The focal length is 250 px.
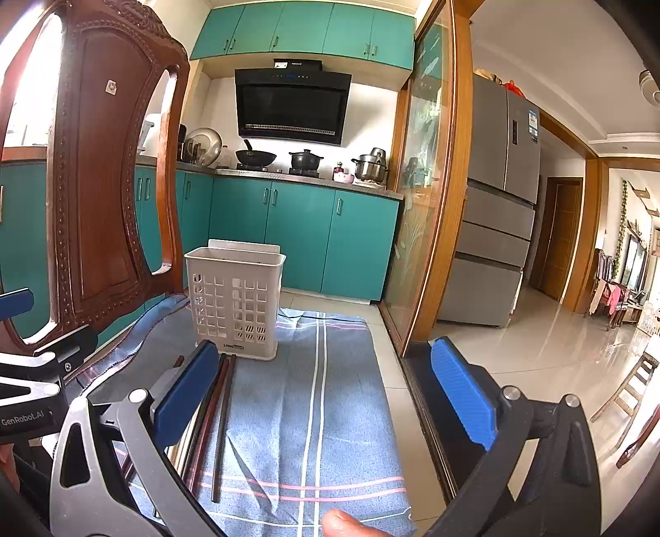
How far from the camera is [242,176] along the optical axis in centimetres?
152.3

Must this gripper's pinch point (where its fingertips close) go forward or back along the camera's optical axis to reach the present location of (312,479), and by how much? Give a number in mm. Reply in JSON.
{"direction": "forward", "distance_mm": 48}

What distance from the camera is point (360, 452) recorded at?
209 millimetres

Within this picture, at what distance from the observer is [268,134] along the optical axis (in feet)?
5.945

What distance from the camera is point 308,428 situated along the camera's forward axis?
24.4 centimetres

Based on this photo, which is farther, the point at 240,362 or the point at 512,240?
the point at 512,240

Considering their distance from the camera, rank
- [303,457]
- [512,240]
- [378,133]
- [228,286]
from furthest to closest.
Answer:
1. [378,133]
2. [512,240]
3. [228,286]
4. [303,457]

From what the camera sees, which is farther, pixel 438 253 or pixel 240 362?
pixel 438 253

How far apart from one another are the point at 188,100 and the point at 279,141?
0.853 meters

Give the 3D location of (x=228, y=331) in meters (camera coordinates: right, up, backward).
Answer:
(-0.147, -0.094, -0.353)

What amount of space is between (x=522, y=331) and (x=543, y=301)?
1720 mm

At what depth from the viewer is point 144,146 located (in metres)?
0.861

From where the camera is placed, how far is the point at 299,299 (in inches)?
65.33

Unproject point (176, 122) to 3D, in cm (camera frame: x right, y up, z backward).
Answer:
(-29.6, 28.8, -37.6)

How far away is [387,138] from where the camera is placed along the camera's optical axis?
1.897 m

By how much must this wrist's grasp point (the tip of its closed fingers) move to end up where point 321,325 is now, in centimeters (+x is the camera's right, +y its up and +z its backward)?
(-1.1, -7.0, -34.7)

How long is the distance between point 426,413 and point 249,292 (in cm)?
83.2

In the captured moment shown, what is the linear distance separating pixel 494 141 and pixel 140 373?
6.394 ft

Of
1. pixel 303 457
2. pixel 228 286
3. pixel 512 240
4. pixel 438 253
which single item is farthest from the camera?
pixel 512 240

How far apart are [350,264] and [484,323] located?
1101mm

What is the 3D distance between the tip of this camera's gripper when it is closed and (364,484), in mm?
168

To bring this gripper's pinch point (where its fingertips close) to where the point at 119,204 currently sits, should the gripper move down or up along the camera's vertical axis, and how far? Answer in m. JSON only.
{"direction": "up", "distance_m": 0.134}

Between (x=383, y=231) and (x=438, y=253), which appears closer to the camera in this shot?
(x=438, y=253)

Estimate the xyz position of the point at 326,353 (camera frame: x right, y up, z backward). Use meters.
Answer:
(0.000, -0.136, -0.394)

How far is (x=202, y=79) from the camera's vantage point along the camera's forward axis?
1565 millimetres

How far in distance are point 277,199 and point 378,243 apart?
2.310ft

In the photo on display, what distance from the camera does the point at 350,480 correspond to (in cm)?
17.5
